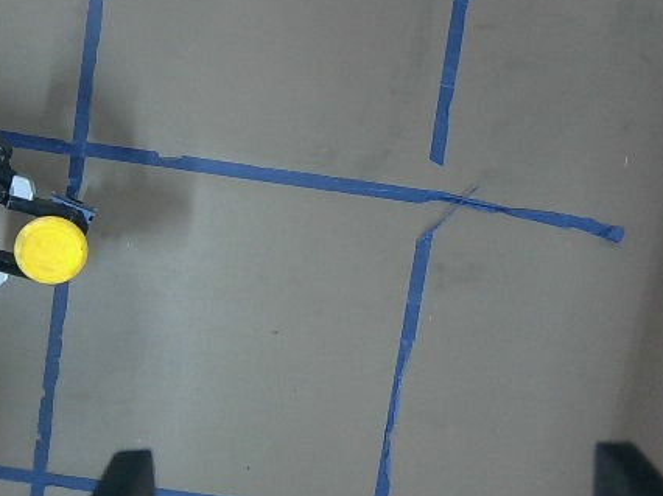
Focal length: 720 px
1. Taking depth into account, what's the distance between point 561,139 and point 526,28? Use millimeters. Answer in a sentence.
The segment joining point 561,139 and point 526,28 has a length of 78 mm.
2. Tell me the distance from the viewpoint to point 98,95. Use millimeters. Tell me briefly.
Point 98,95 lies at roughly 480 mm from the camera.
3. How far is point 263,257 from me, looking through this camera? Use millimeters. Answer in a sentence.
From where the picture was taken, point 263,257 is about 500 mm away.
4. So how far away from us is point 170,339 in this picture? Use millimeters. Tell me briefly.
The camera depth at point 170,339 is 506 mm.
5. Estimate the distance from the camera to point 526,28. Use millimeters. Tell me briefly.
Point 526,28 is at a depth of 481 mm.
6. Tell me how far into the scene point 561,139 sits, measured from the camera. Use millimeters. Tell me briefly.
In camera coordinates, point 561,139 has a depth of 493 mm.
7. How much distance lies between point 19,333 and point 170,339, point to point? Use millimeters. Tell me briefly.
The 3D distance between point 19,333 and point 170,339 comes to 105 mm.
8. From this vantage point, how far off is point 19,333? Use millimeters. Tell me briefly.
The camera sees point 19,333 at a depth of 503 mm.
